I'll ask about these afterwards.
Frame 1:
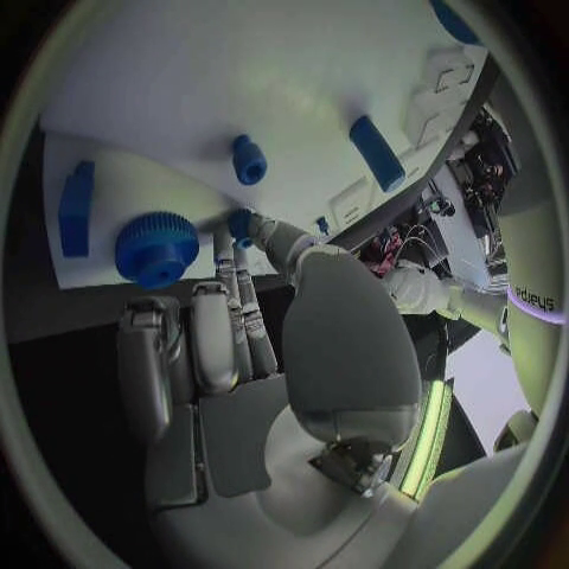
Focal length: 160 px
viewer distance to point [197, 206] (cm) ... 9.0
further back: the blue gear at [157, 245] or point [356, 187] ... point [356, 187]
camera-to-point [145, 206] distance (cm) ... 6.6
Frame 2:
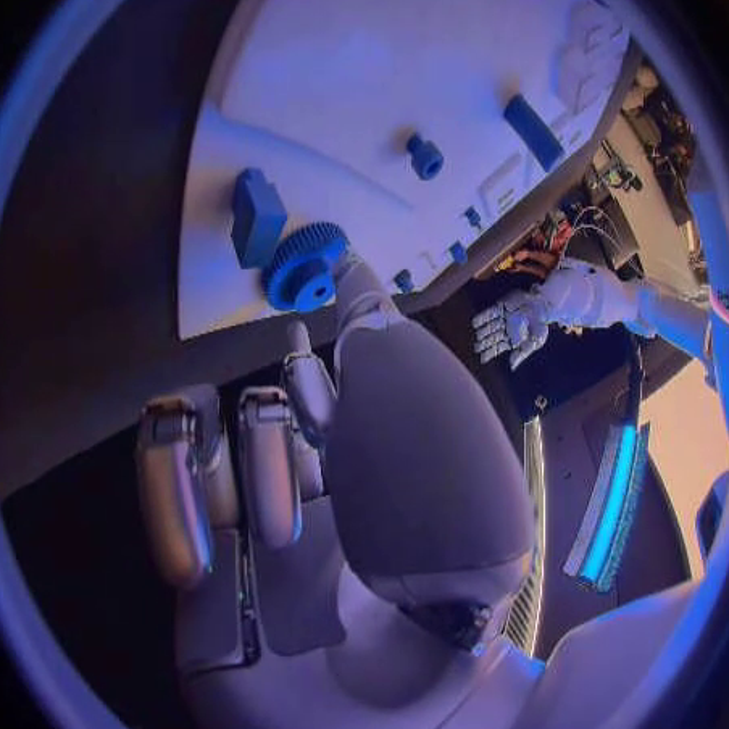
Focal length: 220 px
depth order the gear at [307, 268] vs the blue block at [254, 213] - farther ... gear
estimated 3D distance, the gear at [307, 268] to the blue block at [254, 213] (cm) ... 5.9
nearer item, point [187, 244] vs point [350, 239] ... point [187, 244]
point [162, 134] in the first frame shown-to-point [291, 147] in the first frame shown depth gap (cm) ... 3.7
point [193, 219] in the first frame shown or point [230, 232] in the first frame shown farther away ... point [230, 232] in the first frame shown
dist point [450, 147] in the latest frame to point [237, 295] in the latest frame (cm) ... 14.3
